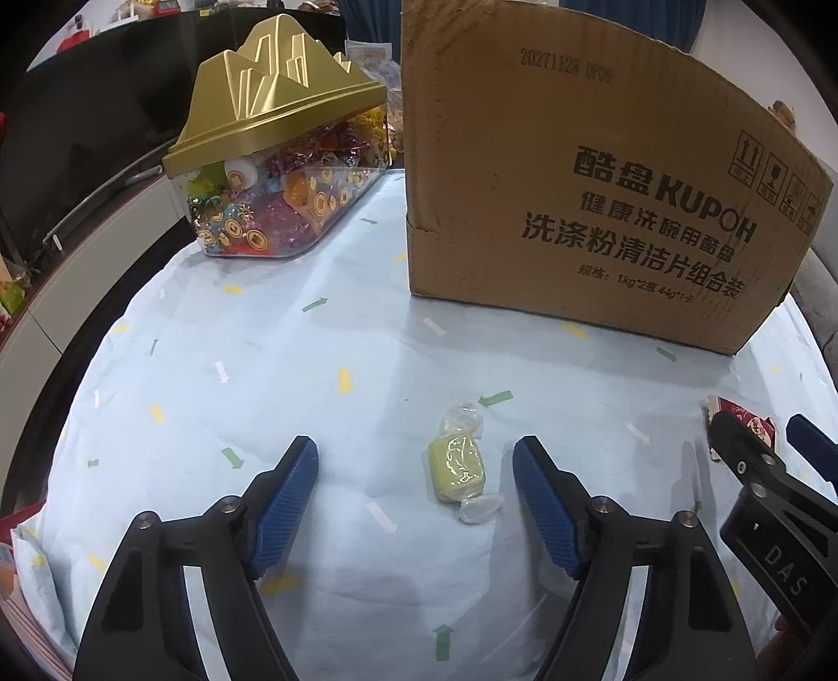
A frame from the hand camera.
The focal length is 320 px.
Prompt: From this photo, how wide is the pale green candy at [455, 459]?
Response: Roughly 0.019 m.

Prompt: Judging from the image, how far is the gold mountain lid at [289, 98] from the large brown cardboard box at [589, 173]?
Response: Roughly 0.181 m.

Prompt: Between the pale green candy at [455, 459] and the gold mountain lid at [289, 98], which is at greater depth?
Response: The gold mountain lid.

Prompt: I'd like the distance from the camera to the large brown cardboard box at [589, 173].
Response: Roughly 0.096 m.

